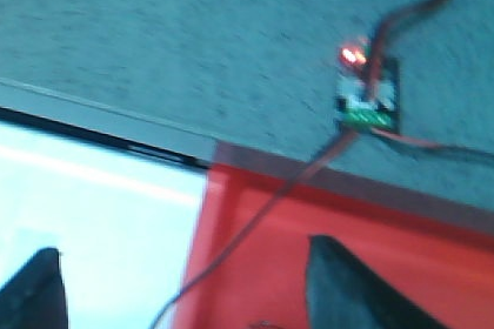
Where does the red tray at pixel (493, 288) sit, left or right, with respect to the gripper? Answer in JSON. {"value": "right"}
Distance of the red tray from the lens, in m? Round it. Answer in JSON. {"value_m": 0.38}
